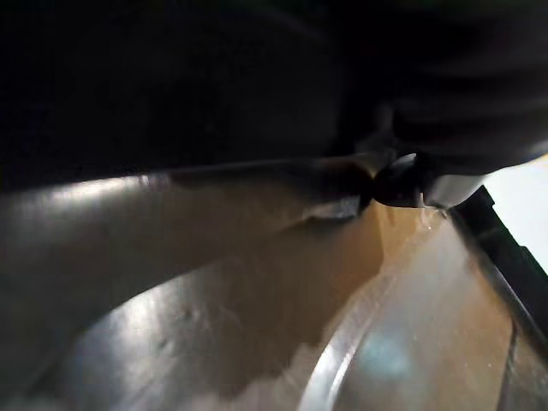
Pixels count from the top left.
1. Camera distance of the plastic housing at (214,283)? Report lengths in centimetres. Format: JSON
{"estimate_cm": 7.2}
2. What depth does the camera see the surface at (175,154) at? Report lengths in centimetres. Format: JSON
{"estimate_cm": 7.1}
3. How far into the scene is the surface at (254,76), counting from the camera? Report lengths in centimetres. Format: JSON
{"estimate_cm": 7.7}
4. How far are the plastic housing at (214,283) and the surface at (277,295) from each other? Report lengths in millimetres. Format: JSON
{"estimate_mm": 24}
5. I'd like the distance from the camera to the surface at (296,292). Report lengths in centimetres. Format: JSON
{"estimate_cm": 9.2}
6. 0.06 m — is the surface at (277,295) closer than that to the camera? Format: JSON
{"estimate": false}
